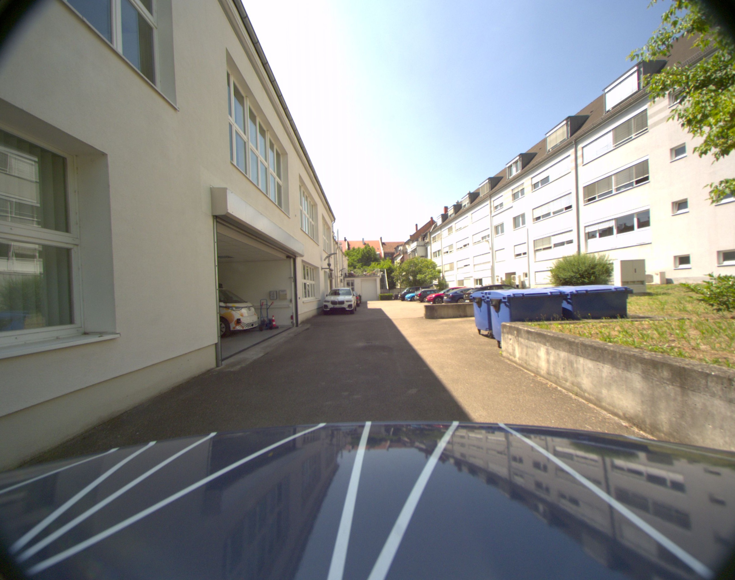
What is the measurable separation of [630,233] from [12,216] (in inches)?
1008

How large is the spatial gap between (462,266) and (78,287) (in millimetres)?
41298

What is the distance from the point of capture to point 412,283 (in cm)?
5035

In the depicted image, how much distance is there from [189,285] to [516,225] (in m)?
31.1

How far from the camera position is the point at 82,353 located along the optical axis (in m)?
3.14

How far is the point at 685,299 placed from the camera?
470cm

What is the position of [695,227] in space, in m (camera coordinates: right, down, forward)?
(17.42, -3.50, 13.78)

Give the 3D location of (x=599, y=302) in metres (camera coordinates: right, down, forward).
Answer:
(4.49, 0.18, 5.03)

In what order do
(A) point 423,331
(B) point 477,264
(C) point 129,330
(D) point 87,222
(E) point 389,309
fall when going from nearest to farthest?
(D) point 87,222 → (C) point 129,330 → (A) point 423,331 → (E) point 389,309 → (B) point 477,264

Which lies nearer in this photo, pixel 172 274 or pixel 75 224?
pixel 75 224

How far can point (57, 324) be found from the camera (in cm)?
322

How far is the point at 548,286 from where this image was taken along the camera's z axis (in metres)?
23.7

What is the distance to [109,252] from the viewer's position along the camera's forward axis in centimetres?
327

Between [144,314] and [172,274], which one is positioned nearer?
[144,314]

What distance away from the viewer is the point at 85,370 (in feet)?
9.60

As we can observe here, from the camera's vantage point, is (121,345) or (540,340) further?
(540,340)

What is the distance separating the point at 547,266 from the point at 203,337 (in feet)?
89.3

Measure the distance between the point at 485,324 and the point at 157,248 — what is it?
7.26 metres

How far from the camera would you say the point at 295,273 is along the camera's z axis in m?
11.6

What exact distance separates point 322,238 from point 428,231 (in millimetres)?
39706

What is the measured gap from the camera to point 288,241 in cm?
959

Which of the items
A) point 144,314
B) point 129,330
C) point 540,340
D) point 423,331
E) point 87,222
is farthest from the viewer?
point 423,331

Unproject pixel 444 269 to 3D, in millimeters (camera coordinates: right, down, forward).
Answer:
(13732, -4244, 47138)
